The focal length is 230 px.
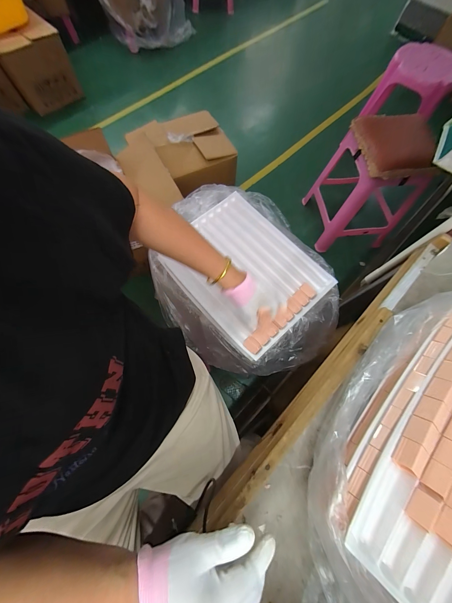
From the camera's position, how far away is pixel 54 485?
23.5 cm

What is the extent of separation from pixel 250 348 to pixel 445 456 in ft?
1.138

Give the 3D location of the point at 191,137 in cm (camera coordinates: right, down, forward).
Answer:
(-15.6, -73.6, 103.4)

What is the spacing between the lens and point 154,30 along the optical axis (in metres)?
1.714

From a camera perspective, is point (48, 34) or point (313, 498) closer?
point (313, 498)

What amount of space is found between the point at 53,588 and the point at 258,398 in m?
0.702

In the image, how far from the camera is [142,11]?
5.246ft

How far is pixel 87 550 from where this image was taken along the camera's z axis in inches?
10.15

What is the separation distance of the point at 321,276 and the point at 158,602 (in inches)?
24.14

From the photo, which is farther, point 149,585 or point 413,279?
point 413,279

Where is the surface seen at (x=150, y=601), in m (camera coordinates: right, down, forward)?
(-0.067, 0.267, 0.206)

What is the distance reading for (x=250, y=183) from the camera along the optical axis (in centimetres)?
141.7

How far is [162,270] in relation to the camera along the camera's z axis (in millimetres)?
678

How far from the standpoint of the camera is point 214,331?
23.02 inches

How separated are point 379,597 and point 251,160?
6.481 feet

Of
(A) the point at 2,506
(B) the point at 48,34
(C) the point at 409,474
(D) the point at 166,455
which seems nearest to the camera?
(A) the point at 2,506

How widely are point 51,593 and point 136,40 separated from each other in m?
2.843

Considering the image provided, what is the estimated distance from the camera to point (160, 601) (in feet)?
0.676

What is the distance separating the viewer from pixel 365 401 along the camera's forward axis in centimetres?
35.0

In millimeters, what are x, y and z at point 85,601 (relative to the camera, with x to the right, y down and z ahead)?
(-131, 280, 216)

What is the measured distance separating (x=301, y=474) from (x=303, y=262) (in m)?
0.475

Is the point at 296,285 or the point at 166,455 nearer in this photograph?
the point at 166,455

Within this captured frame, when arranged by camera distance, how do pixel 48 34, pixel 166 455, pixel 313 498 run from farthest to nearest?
pixel 48 34 > pixel 166 455 > pixel 313 498
